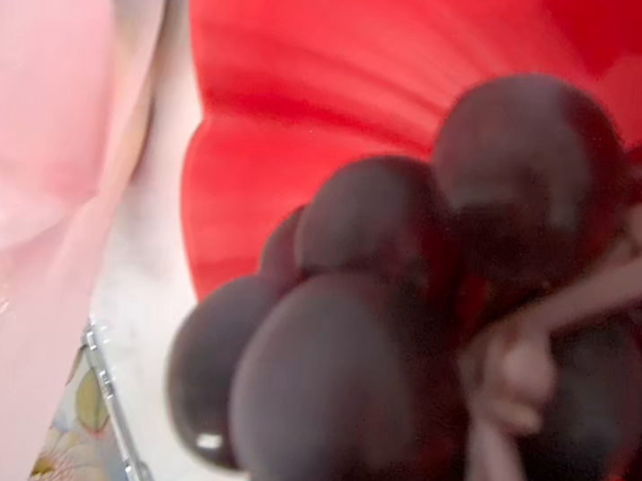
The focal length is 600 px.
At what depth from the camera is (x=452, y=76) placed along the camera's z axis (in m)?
0.136

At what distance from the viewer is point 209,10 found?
0.139 m

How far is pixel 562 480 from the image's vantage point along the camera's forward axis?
67 mm

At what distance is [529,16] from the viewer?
0.368ft

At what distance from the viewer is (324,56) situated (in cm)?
14.5

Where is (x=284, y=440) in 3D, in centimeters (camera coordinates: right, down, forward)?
(-0.3, 1.7, 6.1)

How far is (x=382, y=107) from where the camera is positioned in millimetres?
152

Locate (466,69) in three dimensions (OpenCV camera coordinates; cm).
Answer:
(3.4, -3.8, 13.3)

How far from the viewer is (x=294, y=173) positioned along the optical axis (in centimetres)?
16.8

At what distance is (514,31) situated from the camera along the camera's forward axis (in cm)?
11.8

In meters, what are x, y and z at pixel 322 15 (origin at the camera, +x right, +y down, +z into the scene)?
(0.000, -0.050, 0.136)

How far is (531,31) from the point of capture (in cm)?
11.5
